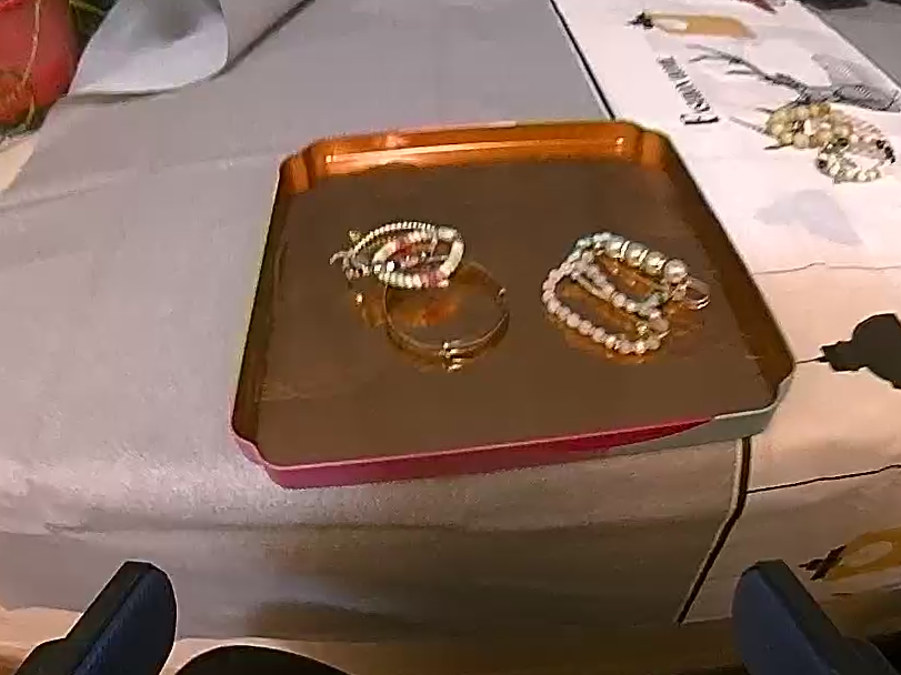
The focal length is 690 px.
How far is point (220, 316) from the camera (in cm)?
34.9
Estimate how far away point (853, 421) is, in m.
0.277
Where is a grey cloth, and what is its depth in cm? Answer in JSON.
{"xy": [47, 434], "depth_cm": 30.5}
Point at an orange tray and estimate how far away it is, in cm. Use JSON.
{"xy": [331, 403], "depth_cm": 30.9}
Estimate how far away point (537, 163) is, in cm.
42.7
